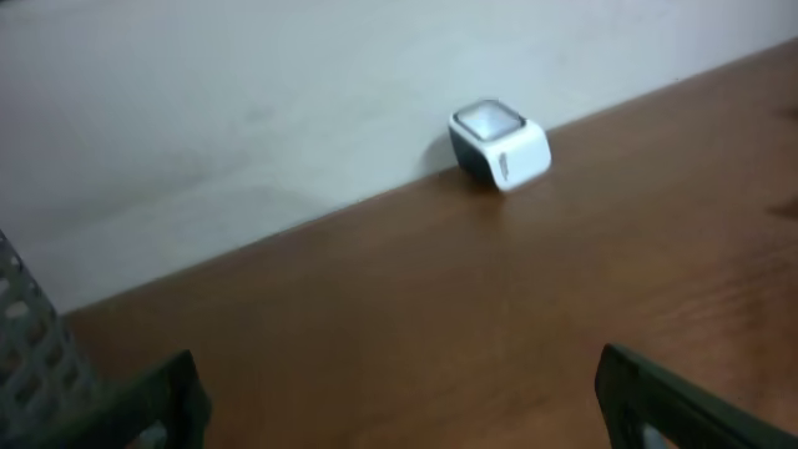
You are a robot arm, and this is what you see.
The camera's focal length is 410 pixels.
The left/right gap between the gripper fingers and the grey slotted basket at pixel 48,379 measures 26.3 centimeters to the left.
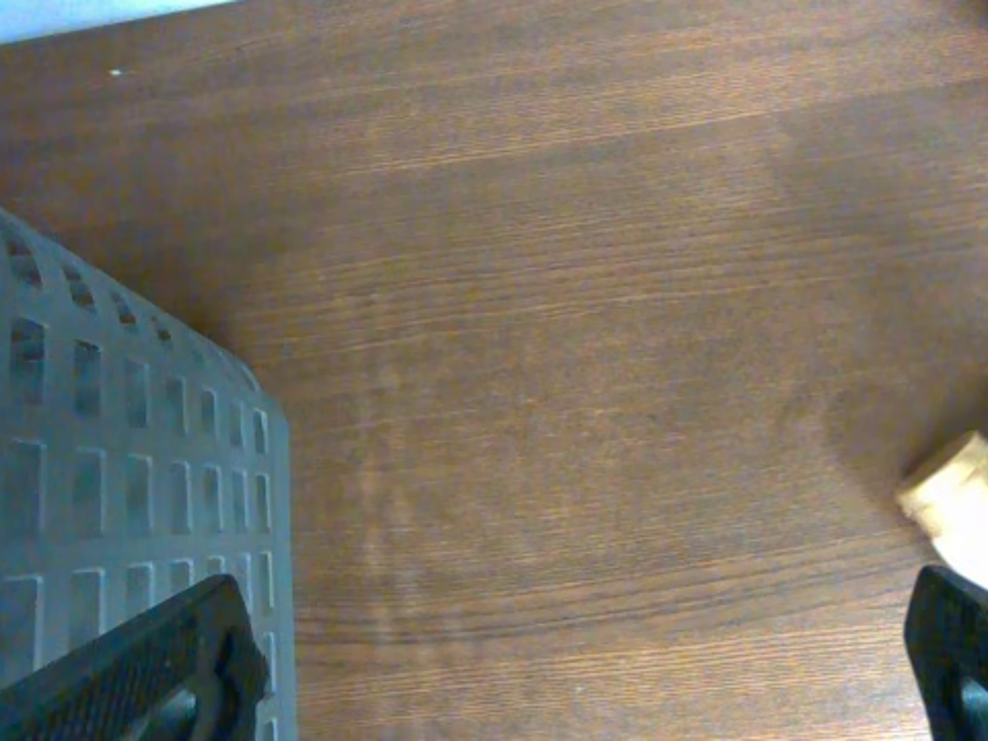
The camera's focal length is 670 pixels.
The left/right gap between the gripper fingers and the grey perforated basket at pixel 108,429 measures 15.5 centimeters to the left.
